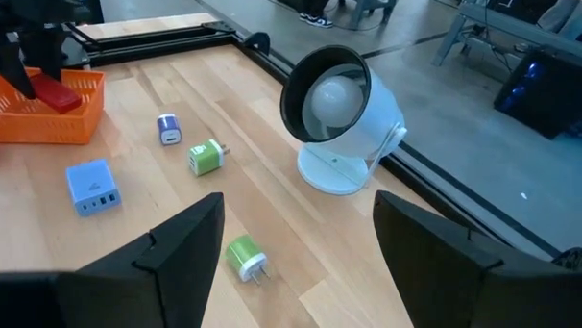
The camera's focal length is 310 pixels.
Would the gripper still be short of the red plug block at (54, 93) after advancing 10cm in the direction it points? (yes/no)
Yes.

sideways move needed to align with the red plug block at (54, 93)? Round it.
12in left.

